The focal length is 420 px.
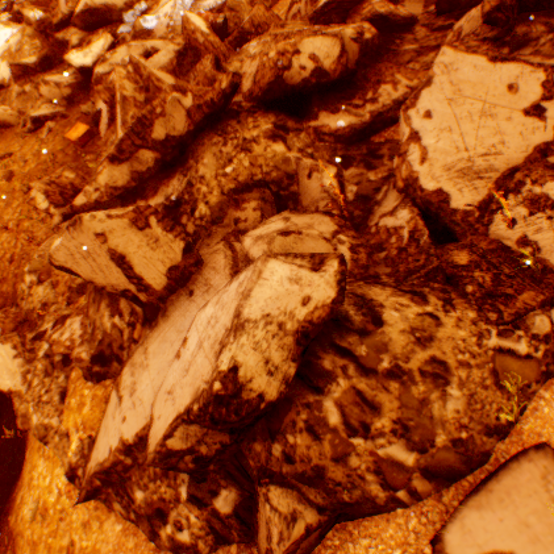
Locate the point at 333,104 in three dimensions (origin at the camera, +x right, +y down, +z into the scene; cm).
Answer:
(73, -227, 550)

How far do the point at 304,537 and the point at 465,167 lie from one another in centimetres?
342

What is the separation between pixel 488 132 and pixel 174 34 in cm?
796

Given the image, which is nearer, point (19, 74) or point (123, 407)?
point (123, 407)

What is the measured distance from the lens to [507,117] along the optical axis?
402cm

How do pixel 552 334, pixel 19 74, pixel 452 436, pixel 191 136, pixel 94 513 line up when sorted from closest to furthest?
pixel 452 436 < pixel 552 334 < pixel 94 513 < pixel 191 136 < pixel 19 74

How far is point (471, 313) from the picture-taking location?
3.44 metres

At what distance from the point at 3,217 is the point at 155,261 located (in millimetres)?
5755

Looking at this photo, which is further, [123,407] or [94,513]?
[94,513]

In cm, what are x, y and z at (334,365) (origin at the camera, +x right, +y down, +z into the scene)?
(42, 65, 316)

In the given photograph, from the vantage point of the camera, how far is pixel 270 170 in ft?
16.8

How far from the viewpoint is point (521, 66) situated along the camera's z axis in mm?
4098

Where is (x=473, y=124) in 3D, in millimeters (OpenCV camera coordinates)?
(1889, -1484, 4116)

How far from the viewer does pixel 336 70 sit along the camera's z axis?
5223 mm

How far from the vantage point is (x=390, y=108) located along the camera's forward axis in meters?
5.30

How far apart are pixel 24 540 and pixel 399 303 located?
5452mm

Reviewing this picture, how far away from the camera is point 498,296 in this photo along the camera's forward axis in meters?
3.47

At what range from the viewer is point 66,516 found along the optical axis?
472 centimetres

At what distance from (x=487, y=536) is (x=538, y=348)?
1.39m

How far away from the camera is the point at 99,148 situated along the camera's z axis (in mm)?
7783

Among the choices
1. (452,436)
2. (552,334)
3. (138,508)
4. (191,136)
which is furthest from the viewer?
(191,136)

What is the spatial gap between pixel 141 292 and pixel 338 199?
2.38 m

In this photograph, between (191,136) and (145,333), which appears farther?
(191,136)
